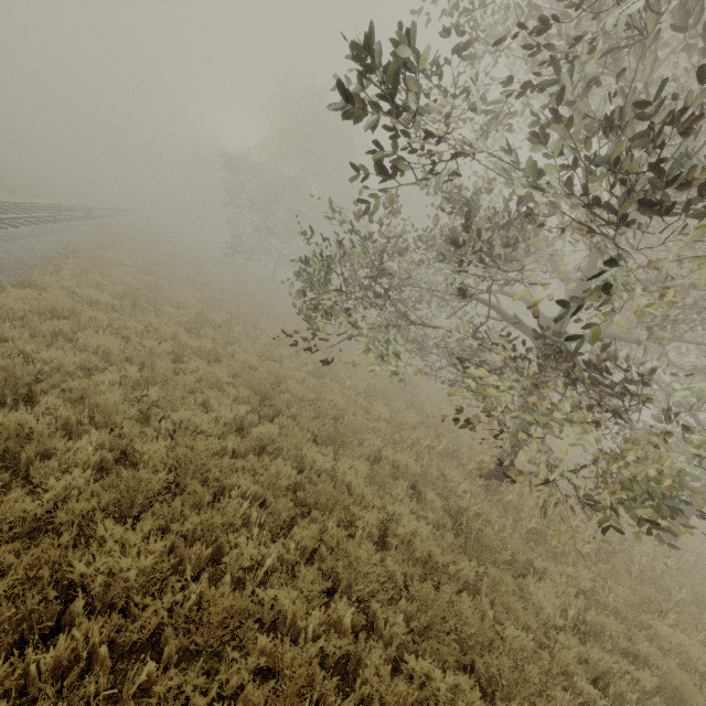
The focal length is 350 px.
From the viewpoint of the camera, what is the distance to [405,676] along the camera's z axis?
371cm

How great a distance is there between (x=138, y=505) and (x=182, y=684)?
2.26 meters

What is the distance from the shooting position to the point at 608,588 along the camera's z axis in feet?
20.3

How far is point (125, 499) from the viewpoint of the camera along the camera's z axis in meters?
4.36

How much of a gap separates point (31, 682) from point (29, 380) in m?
4.33

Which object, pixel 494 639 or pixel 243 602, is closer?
pixel 243 602

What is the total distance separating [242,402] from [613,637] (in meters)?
7.64

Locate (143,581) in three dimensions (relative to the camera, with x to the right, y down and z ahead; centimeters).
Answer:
(-225, 246, 380)

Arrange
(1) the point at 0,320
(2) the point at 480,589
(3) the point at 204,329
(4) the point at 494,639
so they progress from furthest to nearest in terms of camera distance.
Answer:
(3) the point at 204,329
(1) the point at 0,320
(2) the point at 480,589
(4) the point at 494,639

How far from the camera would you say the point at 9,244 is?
11695mm

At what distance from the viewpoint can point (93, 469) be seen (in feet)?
15.7

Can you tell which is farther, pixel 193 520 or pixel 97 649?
pixel 193 520

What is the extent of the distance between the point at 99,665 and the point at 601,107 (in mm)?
6893

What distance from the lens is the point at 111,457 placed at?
505 cm

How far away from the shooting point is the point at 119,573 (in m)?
3.49

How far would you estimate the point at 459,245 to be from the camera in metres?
5.39

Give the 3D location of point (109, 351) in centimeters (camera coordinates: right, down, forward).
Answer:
(-538, -4, 780)

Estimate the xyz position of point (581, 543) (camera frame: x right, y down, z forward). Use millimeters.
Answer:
(4818, 4005, 7430)

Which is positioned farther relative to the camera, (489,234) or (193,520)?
(489,234)

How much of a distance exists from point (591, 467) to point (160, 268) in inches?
900

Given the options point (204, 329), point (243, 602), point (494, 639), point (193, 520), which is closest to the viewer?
point (243, 602)
